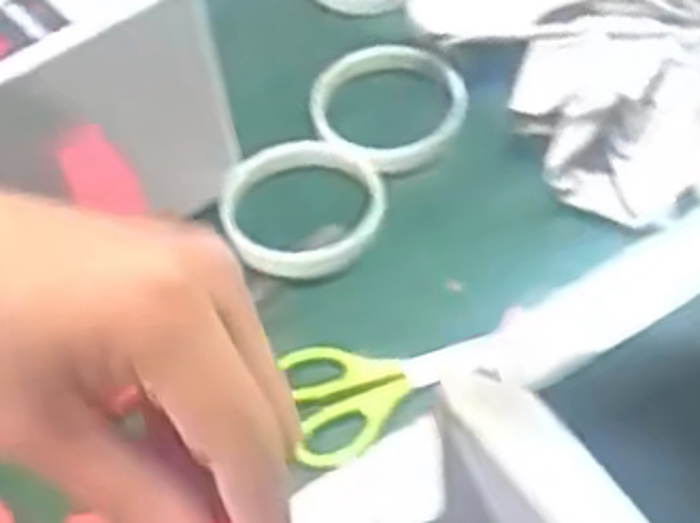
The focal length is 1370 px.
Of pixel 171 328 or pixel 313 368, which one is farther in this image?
pixel 313 368

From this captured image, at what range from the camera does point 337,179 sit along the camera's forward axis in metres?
0.751

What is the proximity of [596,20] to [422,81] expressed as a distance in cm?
10.4

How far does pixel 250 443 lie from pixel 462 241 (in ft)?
1.433

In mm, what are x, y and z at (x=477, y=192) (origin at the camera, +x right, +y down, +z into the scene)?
(68, -37, 724)

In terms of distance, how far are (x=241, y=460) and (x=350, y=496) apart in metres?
0.347

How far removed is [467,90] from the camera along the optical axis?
0.751 metres

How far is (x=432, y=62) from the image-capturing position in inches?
30.34

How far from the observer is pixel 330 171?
0.748 metres

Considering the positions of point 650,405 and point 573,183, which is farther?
point 573,183

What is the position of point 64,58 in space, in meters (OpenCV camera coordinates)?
(-0.126, -0.091, 0.624)

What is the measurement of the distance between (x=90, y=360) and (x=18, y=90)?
0.372 metres

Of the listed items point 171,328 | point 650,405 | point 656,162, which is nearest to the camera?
point 171,328

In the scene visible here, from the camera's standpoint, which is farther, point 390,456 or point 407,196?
point 407,196

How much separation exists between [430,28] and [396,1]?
0.202 ft

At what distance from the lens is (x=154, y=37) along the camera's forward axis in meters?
0.637

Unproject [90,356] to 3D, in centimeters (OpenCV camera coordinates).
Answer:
(-5.2, 1.9, 28.3)

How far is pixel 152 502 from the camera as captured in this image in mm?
292

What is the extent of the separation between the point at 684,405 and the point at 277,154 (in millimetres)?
265

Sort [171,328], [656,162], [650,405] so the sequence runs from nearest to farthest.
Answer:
1. [171,328]
2. [650,405]
3. [656,162]

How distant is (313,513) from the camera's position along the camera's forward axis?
0.627 m

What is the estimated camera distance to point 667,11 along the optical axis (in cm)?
75.8

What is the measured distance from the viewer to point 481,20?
76.4 centimetres
